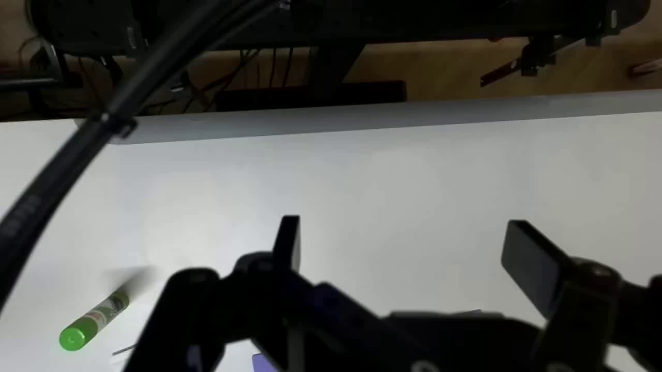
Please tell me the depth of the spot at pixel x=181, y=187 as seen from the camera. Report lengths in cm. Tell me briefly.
Depth: 47.2 cm.
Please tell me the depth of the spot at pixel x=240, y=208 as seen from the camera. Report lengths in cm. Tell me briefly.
Depth: 48.5 cm.
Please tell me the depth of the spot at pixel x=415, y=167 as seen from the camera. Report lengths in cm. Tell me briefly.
Depth: 51.6 cm.
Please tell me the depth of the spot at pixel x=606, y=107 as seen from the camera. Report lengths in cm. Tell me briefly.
Depth: 55.2 cm.
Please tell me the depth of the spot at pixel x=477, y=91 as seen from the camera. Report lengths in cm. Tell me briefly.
Depth: 145.4 cm.
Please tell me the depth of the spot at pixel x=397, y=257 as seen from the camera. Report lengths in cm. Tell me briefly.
Depth: 52.1 cm.
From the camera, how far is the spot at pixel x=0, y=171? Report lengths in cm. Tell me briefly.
43.8 cm from the camera.
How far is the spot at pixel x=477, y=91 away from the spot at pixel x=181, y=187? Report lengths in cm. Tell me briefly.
I'd say 128.4 cm.
